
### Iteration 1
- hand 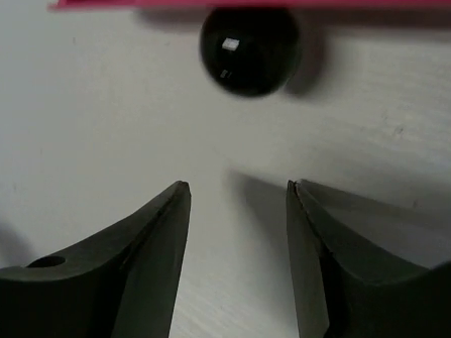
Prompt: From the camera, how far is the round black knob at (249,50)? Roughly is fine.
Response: 10cm

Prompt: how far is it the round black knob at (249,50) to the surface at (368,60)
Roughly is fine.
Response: 4cm

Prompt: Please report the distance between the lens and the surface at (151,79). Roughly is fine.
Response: 19cm


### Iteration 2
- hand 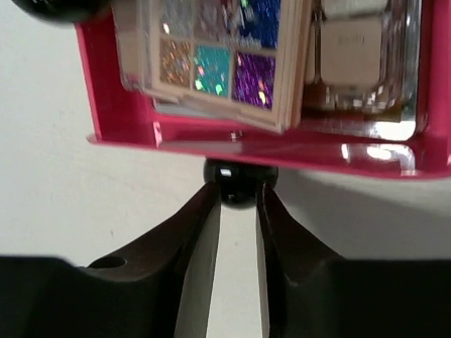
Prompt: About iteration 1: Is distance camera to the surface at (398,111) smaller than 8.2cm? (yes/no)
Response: no

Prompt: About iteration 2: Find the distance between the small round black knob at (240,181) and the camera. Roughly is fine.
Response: 15cm

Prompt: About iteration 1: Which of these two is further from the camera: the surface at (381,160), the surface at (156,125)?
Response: the surface at (156,125)

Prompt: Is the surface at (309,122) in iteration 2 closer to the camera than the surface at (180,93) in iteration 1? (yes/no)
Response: yes

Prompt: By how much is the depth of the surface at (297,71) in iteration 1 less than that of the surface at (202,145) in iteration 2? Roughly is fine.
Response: 3cm

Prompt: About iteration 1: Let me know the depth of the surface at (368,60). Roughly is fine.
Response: 11cm

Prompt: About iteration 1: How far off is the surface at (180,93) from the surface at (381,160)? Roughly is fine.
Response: 9cm

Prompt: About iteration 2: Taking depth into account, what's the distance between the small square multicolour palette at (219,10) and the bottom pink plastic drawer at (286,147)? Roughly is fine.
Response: 5cm

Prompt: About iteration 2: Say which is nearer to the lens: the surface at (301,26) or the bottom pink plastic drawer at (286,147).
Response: the surface at (301,26)

